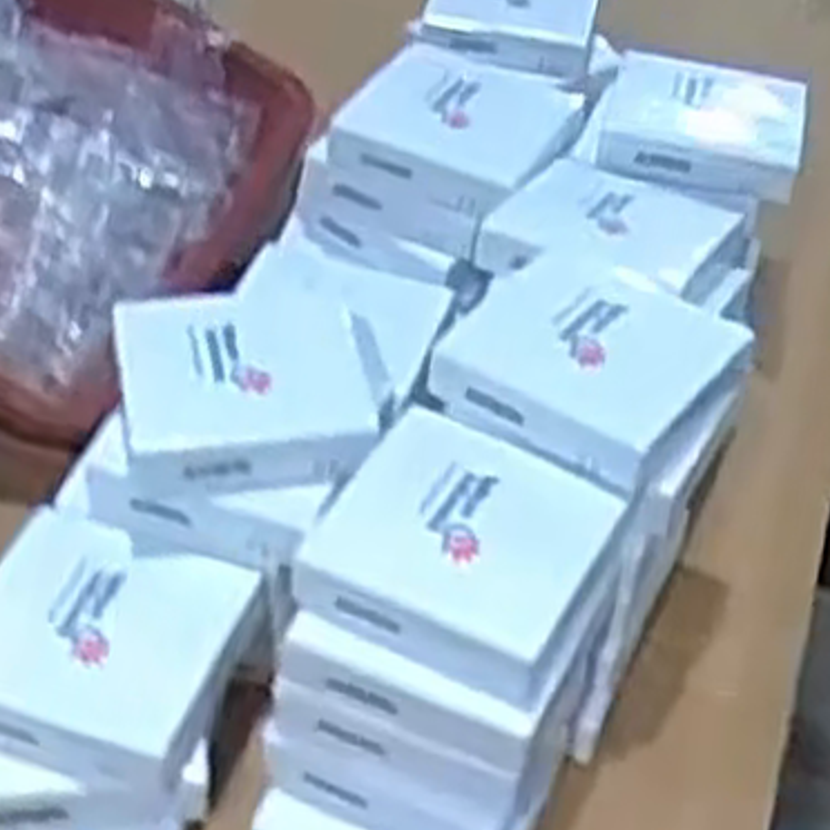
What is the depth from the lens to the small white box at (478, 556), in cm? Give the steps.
Opposite edges: (335, 496), (583, 609)
Physical size across the line of sight ≈ 8.9 cm
Size in pixels = √((583 − 335)² + (609 − 496)²) = 273 px
Focal length ≈ 1750 px
Depth = focal length × physical size ÷ size in pixels = 1750 × 8.9 ÷ 273 = 57.1 cm
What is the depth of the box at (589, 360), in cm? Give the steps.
Opposite edges: (457, 318), (685, 424)
Physical size across the line of sight ≈ 8.9 cm
Size in pixels = √((685 − 457)² + (424 − 318)²) = 251 px
Depth = focal length × physical size ÷ size in pixels = 1750 × 8.9 ÷ 251 = 62.1 cm
